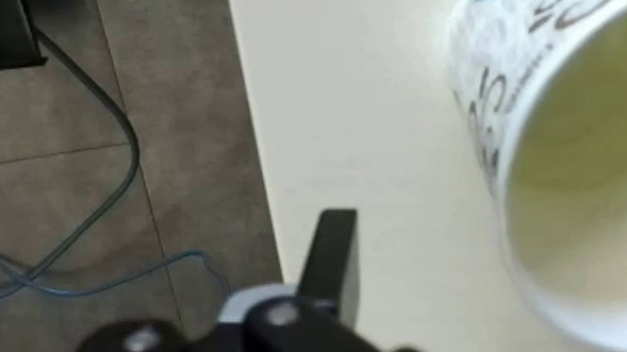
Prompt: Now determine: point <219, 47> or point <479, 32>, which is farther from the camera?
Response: point <219, 47>

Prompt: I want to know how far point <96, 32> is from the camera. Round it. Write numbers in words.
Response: one hundred seven centimetres

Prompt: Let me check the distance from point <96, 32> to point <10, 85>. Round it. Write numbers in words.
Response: fourteen centimetres

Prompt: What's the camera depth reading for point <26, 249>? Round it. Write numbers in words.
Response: one hundred nineteen centimetres

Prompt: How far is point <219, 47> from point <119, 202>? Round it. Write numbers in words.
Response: twenty-seven centimetres

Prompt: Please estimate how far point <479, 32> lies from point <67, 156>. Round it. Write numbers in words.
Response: one hundred centimetres

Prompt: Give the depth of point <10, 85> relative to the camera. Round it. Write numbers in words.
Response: one hundred nine centimetres

